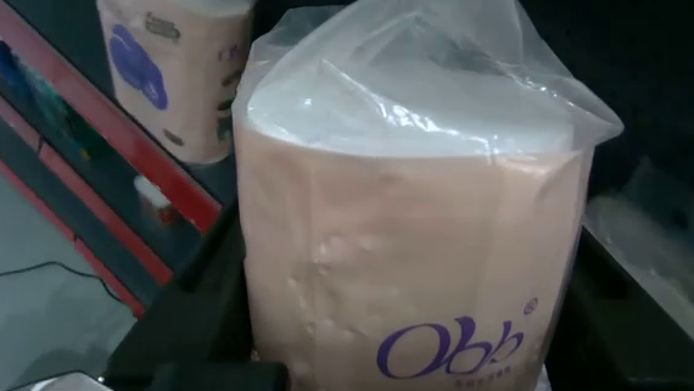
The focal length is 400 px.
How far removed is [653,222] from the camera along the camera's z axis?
0.319m

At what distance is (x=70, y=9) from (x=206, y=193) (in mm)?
343

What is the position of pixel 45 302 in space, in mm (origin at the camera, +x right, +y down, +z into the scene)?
(-832, 295, 1114)

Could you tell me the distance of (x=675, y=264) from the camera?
296mm

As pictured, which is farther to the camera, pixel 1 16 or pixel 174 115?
pixel 1 16

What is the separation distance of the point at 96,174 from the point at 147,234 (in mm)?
182

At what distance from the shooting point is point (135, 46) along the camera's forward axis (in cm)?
35.7

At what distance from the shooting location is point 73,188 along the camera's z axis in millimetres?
849

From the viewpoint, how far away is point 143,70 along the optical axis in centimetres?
37.4

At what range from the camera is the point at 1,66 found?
0.850m

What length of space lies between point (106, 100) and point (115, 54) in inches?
3.68

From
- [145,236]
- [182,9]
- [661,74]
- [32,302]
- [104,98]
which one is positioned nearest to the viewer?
[182,9]

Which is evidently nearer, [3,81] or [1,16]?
[1,16]

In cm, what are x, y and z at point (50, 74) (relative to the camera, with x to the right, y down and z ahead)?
(-37.0, -15.0, 49.9)

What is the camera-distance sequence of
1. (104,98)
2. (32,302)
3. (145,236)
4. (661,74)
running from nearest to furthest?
(661,74), (104,98), (145,236), (32,302)

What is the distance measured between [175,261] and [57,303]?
603 millimetres

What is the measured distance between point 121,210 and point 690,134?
908mm

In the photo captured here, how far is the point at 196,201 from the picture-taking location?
0.430m

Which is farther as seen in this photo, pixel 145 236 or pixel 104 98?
pixel 145 236

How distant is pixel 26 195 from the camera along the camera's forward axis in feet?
4.058

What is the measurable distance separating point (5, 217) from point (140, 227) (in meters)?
0.722

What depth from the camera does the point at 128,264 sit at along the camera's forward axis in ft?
3.592

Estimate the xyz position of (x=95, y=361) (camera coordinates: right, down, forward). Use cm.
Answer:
(-66.5, 43.7, 106.6)
